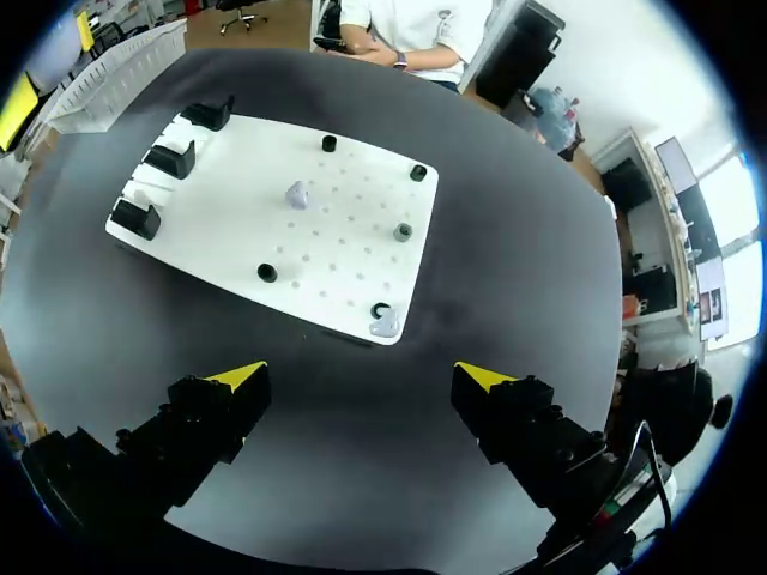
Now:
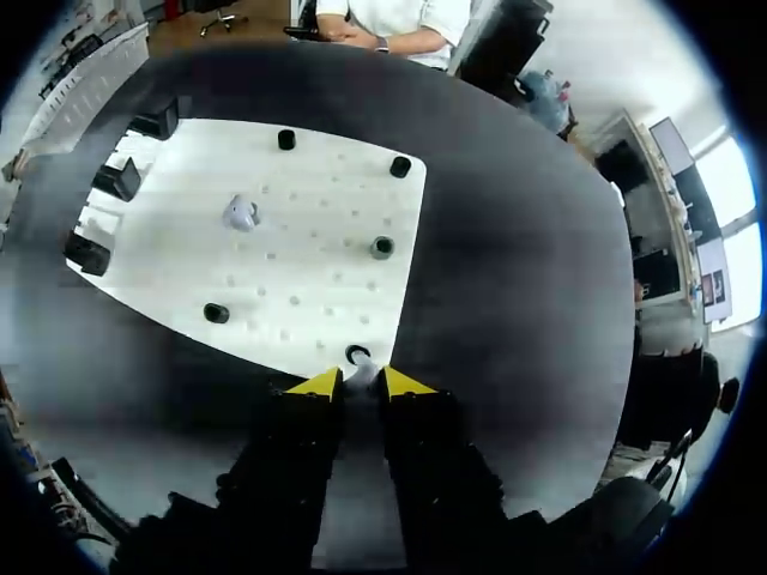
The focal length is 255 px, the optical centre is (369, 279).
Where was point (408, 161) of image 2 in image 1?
[424, 169]
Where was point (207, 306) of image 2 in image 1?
[262, 265]
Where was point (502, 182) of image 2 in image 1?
[501, 191]
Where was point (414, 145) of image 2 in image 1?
[428, 156]
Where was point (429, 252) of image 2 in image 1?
[438, 240]
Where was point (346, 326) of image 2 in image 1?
[373, 288]
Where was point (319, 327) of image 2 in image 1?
[351, 288]
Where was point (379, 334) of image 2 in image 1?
[398, 296]
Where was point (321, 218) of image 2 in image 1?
[356, 207]
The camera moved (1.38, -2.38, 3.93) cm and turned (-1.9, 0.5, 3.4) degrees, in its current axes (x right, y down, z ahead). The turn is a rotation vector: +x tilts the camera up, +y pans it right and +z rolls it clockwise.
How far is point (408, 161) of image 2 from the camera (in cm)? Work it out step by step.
Same point in image 1: (424, 169)
Lens distortion: too large to triangulate
Estimated depth ≈ 15.3 cm
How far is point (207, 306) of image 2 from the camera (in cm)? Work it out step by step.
Same point in image 1: (262, 265)
Lens distortion: too large to triangulate
Estimated depth ≈ 11.4 cm
